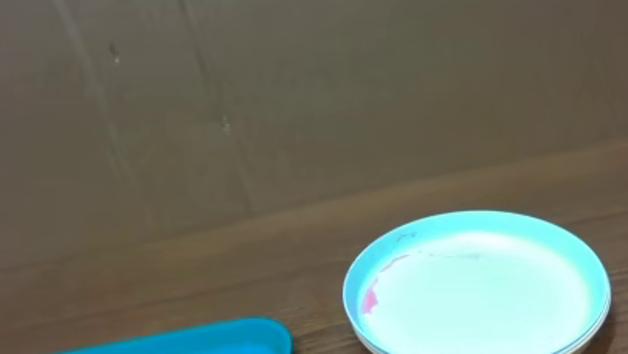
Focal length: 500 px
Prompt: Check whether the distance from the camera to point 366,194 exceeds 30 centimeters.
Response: Yes.

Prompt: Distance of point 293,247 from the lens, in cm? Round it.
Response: 55 centimeters.

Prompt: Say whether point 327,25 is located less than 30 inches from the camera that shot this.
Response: Yes.

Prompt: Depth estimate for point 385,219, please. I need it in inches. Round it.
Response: 22 inches.

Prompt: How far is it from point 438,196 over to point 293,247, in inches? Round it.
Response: 7 inches.

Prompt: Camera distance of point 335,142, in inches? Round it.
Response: 24 inches.

